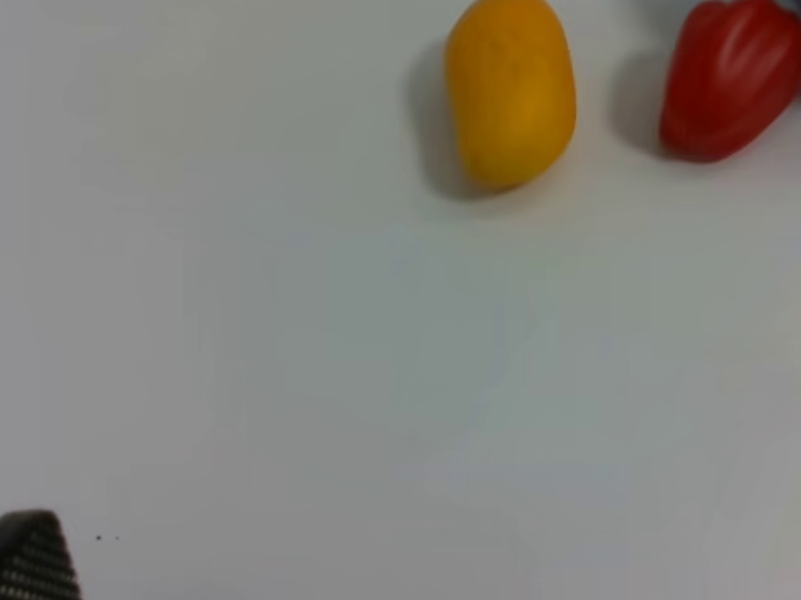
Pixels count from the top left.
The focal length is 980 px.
Operator: my fingertips and the mango located at (505, 52), less than 20 in apart?
Robot: yes
